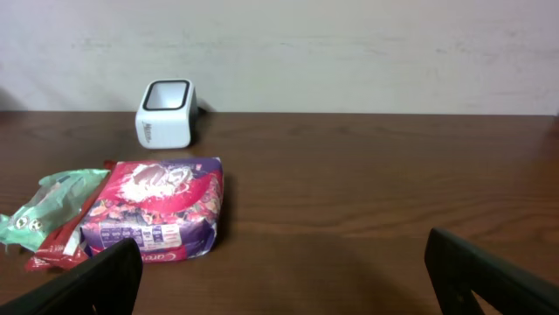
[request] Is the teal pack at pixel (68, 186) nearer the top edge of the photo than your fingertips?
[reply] yes
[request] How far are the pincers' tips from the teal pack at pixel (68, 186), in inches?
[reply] 13.1 in
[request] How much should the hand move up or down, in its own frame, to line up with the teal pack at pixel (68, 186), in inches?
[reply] 3.8 in down
